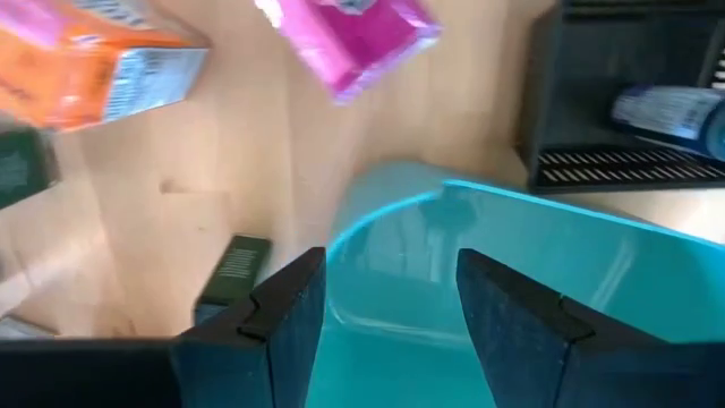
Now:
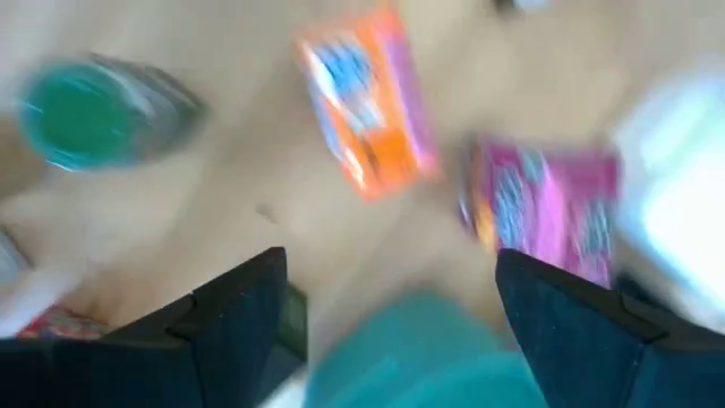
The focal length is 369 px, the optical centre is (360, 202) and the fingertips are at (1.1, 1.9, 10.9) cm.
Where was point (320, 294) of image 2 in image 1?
[280, 233]
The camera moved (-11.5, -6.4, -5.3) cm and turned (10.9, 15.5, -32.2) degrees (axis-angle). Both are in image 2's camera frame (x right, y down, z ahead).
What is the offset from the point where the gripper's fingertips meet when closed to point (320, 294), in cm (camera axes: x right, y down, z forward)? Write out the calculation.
Match in image 1: (280, 233)
Lens distortion: small
With the camera's turn undone = (280, 233) rotated by (-10.9, -15.5, 32.2) degrees = (142, 225)
Parallax in x = 142 − 320 = -178 px
Pixels from centre = 142 − 360 = -218 px
Depth = (focal length × move right − pixels from centre × move ahead) / parallax = (369 × (-11.5) − (-218) × (-5.3)) / (-178) = (-4243.5 − 1155.4) / (-178) = -5398.9 / (-178) = 30.3 cm
Right of the camera = (x − centre x) × depth / focal length = (320 − 360) × 30.3 / 369 = -3.3 cm
Down from the camera = (y − centre y) × depth / focal length = (294 − 202) × 30.3 / 369 = 7.6 cm
From the fingertips = (right, down, depth) − fingertips = (-3.3, 7.6, 30.3) − (1.1, 1.9, 10.9) = (-4.4, 5.7, 19.4) cm
Would the fingertips close on that exact spot? no
